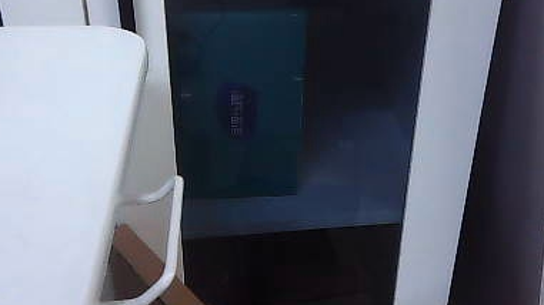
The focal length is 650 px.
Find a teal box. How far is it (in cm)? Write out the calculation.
Location: (237, 61)
Edge pixels: (175, 105), (302, 103)
Size in the image = √((302 − 175)² + (105 − 103)²) = 127 px
True size ≈ 13.2 cm
Depth = focal length × true size ÷ size in the image = 650 × 13.2 ÷ 127 = 67.6 cm
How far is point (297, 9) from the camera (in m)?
0.63
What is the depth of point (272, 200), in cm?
73.6
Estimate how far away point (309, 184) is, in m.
0.73
